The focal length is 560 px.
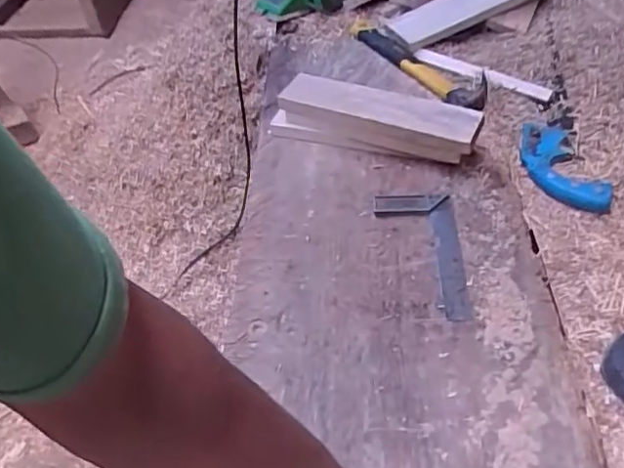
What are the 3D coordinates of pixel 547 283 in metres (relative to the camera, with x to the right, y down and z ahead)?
(0.266, 0.056, 0.625)

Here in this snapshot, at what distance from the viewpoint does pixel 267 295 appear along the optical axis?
2.073ft

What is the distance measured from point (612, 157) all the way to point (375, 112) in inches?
12.94

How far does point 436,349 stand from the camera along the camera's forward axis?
0.565 m

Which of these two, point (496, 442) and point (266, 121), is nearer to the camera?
point (496, 442)

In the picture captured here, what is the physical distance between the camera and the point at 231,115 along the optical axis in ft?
4.350

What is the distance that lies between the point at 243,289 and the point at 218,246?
2.800 feet

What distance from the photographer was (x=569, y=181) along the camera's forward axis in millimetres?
711

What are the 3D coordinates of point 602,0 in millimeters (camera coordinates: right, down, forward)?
(496, -399, 939)

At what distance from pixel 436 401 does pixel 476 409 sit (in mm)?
37

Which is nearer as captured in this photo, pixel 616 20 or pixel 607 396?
pixel 607 396

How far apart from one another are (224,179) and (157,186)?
0.675ft

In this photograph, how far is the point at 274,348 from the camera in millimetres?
594

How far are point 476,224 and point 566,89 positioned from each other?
1.068 ft

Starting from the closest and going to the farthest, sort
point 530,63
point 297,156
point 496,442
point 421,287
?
point 496,442 < point 421,287 < point 297,156 < point 530,63

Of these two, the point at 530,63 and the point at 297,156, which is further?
the point at 530,63

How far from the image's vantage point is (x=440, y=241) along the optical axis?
662 millimetres

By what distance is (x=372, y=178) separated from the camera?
0.745 m

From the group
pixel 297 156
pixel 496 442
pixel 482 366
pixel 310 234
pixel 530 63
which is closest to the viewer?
pixel 496 442

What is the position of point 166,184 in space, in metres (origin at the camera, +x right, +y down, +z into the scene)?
(-0.388, -0.133, 1.505)

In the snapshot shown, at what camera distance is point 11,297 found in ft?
0.689

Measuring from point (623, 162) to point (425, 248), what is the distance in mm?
309

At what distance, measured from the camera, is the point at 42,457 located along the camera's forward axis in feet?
4.242
